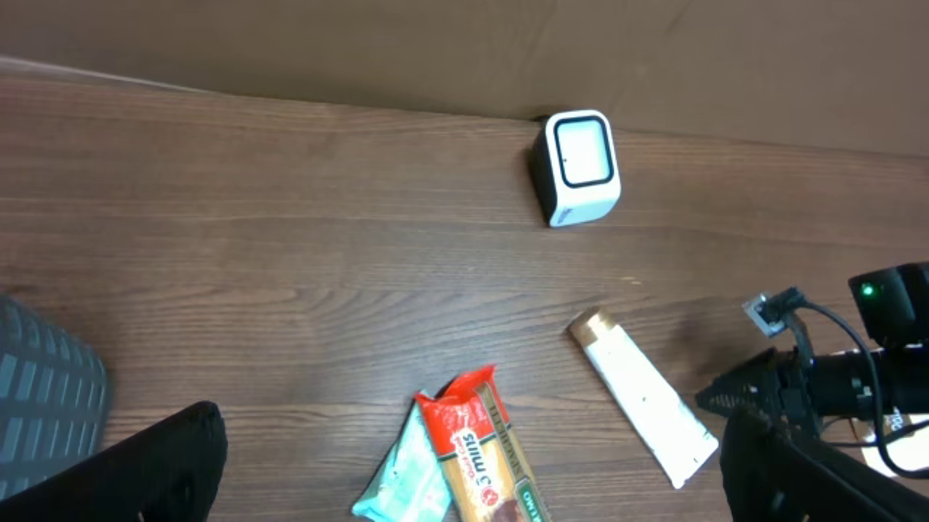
<question>In your own frame, how far and which ways do you need to move to touch the orange-ended snack packet seen at (479,450)?</question>
<answer>1.2cm right; 29.2cm down; 25.8cm forward</answer>
<question>gripper has to go right for the grey ribbed bin seen at (52,374)?</question>
<answer>no</answer>
<question>Determine if the end effector, advanced 10cm along its pointing direction, would still be short of the grey ribbed bin seen at (52,374).</question>
<answer>yes</answer>
